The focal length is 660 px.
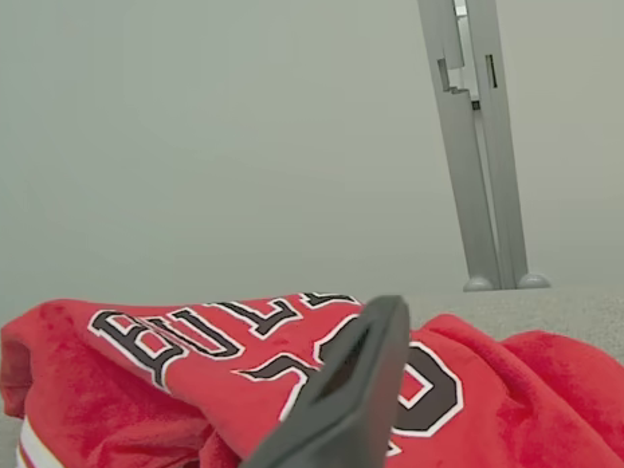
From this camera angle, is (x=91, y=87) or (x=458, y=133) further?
(x=91, y=87)

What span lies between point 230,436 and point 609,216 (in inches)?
22.35

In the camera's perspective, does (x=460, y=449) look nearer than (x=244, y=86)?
Yes

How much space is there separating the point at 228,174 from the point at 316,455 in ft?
2.638

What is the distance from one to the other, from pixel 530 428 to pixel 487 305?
0.643 ft

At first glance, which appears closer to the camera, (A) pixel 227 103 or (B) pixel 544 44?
(B) pixel 544 44

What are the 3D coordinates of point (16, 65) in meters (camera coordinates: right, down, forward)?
(-0.338, -0.200, 0.928)

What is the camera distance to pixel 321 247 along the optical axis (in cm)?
86.4

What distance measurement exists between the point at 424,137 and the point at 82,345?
50.0cm

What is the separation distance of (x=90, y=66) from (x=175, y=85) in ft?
0.349

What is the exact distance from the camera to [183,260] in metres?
0.950

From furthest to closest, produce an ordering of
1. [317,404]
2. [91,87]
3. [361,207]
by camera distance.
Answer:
[91,87]
[361,207]
[317,404]

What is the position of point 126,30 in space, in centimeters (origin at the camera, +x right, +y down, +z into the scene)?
(-19.9, -23.0, 85.0)

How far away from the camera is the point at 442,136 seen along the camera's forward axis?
0.746 m

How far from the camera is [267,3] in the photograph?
771 millimetres

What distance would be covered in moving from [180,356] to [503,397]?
0.141 meters

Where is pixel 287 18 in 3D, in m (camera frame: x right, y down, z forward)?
(-0.022, -0.234, 0.769)

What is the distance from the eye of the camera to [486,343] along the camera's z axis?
0.321 m

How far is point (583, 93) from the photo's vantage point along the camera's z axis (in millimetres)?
664

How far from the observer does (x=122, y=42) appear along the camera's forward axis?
0.860 m

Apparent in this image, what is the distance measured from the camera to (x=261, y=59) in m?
0.800

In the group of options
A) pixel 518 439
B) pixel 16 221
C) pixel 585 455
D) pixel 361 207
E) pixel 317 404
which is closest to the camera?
pixel 317 404

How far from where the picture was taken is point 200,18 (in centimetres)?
80.9
